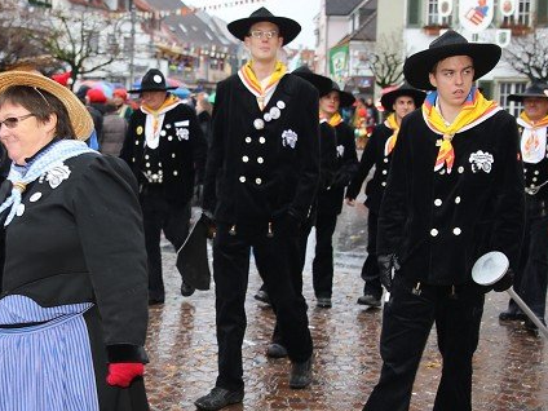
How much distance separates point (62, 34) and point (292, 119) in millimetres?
32306

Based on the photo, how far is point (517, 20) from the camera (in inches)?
1456

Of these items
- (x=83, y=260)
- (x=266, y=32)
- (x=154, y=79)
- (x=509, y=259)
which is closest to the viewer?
(x=83, y=260)

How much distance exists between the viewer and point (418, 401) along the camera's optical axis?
6.64 m

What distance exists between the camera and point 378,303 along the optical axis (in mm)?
9445

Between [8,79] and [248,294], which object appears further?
[248,294]

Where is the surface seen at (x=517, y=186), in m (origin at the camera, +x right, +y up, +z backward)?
(1.20, 0.09, -4.97)

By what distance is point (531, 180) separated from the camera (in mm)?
9003

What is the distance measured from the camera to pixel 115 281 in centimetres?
341

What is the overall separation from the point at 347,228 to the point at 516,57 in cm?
2266

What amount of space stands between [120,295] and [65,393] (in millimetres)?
429

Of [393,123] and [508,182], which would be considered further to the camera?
[393,123]

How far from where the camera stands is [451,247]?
4.90 meters

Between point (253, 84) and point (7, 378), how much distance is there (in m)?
3.27

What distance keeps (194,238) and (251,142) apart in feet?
2.95

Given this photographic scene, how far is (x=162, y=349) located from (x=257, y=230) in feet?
5.84

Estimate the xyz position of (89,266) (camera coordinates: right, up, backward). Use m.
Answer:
(-0.67, -0.22, -3.42)

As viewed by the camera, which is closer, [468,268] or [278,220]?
[468,268]

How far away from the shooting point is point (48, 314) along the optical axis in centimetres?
346

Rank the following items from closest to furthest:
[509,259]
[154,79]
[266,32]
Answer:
[509,259]
[266,32]
[154,79]

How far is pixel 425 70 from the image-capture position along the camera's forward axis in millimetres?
5198

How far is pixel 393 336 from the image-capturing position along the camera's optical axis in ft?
16.3

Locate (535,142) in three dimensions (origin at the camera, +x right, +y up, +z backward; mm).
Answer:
(2334, 566, -9036)
